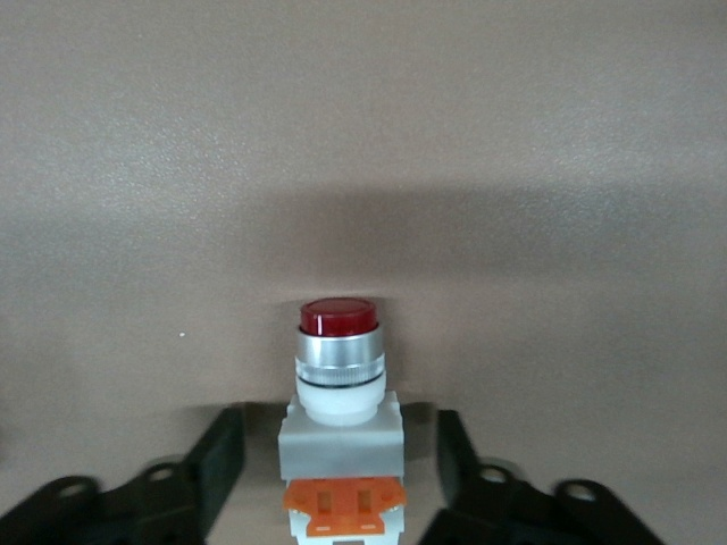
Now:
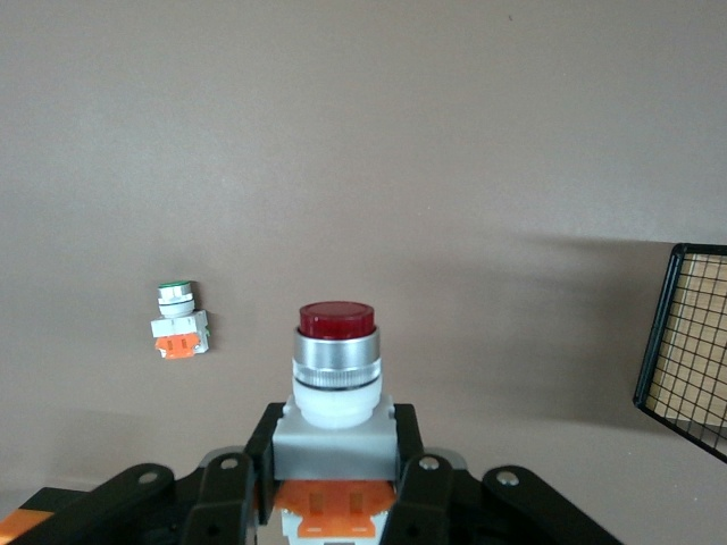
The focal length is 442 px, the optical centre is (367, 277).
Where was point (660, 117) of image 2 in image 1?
out of view
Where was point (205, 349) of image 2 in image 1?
out of view
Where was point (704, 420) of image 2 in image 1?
out of view
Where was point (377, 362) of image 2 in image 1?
moved
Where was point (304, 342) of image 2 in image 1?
moved
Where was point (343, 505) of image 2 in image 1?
moved
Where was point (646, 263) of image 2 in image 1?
out of view
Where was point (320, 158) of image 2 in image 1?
out of view
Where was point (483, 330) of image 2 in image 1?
[662, 286]
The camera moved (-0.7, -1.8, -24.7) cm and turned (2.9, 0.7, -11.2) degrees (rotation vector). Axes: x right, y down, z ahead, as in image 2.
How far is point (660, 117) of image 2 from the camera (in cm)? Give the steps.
Match in image 1: out of view, so can't triangulate
Estimated depth: about 38.0 cm
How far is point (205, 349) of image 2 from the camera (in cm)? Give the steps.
Match in image 1: out of view, so can't triangulate
Estimated depth: about 38.0 cm
